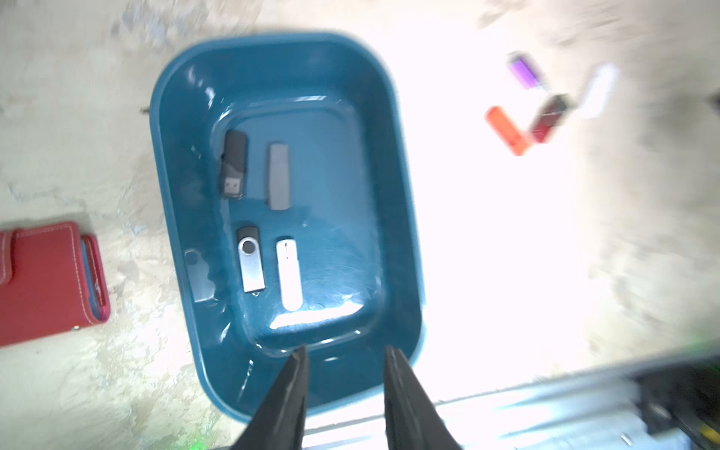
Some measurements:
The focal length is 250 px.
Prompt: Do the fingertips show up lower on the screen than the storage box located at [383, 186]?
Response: yes

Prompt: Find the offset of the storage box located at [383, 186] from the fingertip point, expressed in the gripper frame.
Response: right 3.0 cm / up 1.0 cm / forward 15.3 cm

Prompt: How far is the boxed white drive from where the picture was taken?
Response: 22.1 cm

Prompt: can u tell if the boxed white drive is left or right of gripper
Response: left

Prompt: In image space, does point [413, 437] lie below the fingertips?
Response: yes

